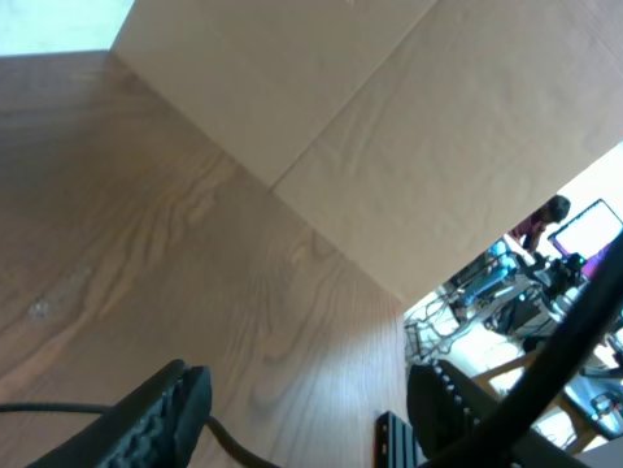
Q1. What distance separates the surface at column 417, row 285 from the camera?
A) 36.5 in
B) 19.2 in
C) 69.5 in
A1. A)

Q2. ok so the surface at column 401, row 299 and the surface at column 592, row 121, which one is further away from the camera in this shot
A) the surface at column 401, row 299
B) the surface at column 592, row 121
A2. A)

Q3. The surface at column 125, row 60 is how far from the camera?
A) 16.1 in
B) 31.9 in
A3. B)

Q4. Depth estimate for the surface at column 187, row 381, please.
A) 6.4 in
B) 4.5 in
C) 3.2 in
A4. C)

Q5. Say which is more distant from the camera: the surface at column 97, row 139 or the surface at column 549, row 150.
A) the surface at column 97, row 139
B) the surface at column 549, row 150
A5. B)

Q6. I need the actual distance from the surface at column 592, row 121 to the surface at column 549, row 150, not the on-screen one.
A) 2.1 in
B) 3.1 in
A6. B)

